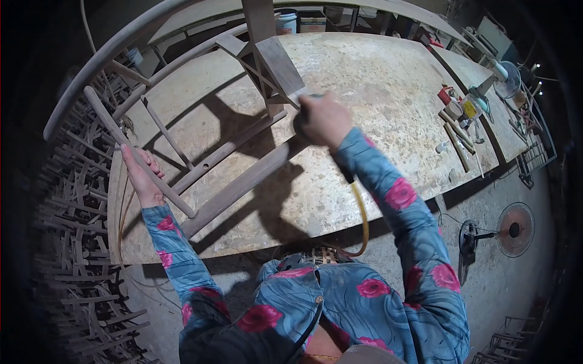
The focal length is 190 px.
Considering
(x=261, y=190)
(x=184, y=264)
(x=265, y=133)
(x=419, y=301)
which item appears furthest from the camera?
(x=265, y=133)

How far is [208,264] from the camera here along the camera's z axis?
49.98 inches

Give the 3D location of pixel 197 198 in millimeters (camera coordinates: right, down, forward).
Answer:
(-339, 41, 628)

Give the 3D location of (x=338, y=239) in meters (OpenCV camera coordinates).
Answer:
(0.332, 0.367, 1.235)

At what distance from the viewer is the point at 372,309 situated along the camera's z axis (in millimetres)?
184

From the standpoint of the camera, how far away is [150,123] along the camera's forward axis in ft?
2.439

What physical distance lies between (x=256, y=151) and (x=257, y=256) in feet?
2.785

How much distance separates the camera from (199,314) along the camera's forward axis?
21.6cm

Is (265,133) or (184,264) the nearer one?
(184,264)

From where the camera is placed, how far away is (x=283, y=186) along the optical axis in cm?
64.3

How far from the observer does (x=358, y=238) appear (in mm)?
1314

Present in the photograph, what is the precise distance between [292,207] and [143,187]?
457 millimetres

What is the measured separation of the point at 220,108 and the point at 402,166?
80.1 centimetres

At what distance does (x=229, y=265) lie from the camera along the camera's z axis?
1.237 meters

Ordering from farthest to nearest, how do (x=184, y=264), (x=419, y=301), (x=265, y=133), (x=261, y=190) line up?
(x=265, y=133)
(x=261, y=190)
(x=184, y=264)
(x=419, y=301)

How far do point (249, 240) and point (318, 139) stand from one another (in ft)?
1.391

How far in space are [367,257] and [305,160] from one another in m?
0.984

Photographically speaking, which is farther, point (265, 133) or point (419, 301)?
point (265, 133)

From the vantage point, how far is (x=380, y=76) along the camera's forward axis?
0.781 m

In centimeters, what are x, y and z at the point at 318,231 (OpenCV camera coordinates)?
(9.2, 14.4, 59.5)

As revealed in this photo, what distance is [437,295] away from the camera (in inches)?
5.94

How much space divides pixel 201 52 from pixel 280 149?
513 millimetres

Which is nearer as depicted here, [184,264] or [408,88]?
[184,264]
